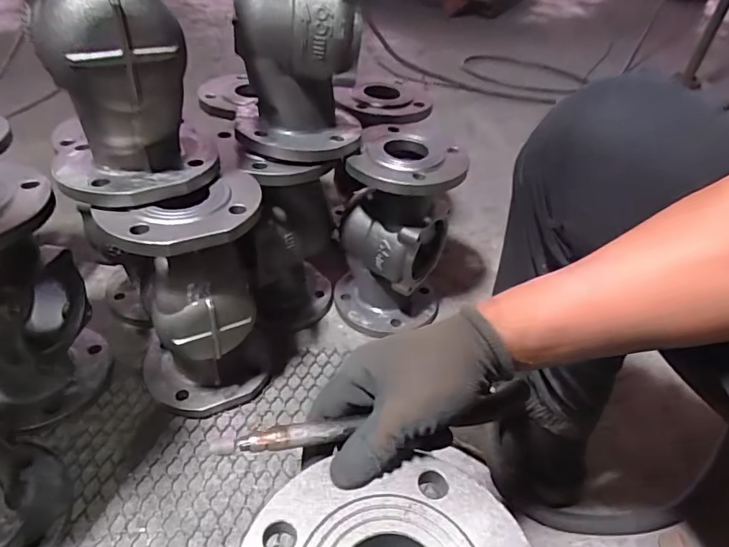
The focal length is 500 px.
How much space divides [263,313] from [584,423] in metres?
0.498

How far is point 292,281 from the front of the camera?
80.3 cm

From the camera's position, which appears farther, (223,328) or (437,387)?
(223,328)

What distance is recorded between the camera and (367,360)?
13.76 inches

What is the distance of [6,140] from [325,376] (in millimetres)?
531

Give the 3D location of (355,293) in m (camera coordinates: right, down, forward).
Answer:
(-0.016, 0.035, 0.887)

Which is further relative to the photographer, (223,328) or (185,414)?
(185,414)

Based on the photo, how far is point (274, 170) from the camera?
0.636 meters

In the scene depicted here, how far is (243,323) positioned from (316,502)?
1.098 feet

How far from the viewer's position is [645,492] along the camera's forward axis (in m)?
0.660

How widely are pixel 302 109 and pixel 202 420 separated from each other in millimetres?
441

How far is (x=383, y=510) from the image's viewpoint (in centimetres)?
31.2

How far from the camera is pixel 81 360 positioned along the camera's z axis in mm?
709

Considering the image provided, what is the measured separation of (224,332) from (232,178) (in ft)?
0.617

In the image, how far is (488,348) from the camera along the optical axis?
321mm

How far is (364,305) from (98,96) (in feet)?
1.707

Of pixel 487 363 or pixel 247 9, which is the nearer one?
pixel 487 363

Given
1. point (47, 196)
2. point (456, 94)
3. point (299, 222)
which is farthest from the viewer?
point (456, 94)

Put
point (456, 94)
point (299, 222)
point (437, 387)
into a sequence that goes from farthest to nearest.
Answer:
point (456, 94), point (299, 222), point (437, 387)

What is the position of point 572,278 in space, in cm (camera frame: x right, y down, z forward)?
(13.5, 0.4, 32.3)

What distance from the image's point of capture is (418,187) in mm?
639

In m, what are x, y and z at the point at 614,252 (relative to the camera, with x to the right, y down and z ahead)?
(0.163, -0.014, 0.325)

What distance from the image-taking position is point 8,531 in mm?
526
